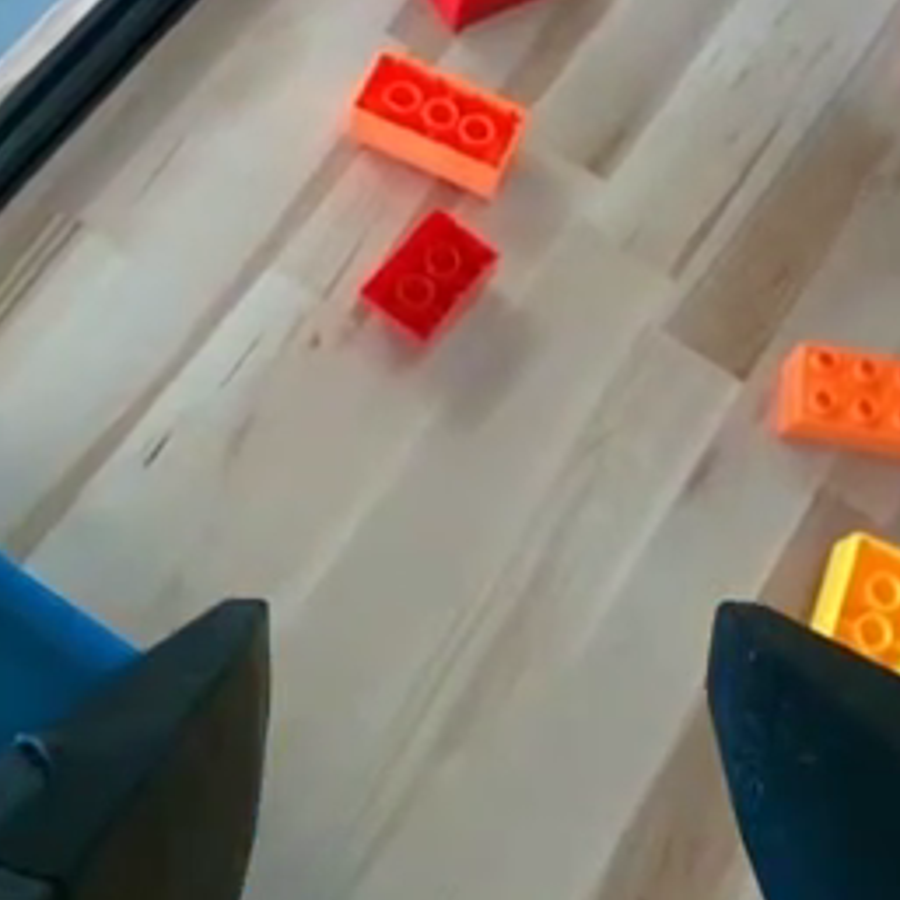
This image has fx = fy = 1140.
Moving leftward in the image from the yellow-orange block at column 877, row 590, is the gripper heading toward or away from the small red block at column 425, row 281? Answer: toward
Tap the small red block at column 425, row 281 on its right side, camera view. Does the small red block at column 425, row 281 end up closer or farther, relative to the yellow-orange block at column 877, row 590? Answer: farther
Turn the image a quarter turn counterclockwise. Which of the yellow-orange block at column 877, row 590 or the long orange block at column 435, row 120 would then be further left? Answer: the long orange block
